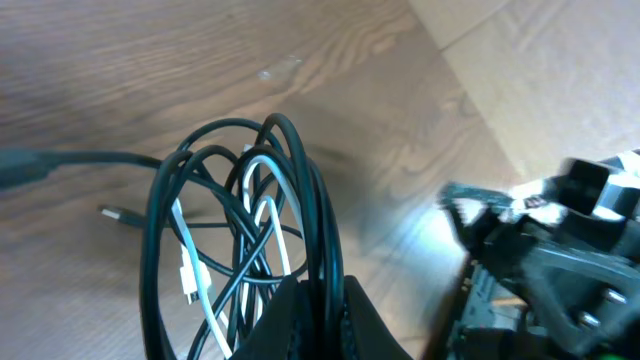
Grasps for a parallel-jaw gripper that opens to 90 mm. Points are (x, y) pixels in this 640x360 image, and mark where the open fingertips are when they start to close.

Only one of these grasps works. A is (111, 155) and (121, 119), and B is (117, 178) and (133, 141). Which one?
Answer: B

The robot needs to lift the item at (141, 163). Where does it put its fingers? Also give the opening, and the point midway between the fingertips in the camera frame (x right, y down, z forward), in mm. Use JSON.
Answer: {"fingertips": [[120, 176], [127, 144]], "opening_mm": 30, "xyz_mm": [-171, -18, 278]}

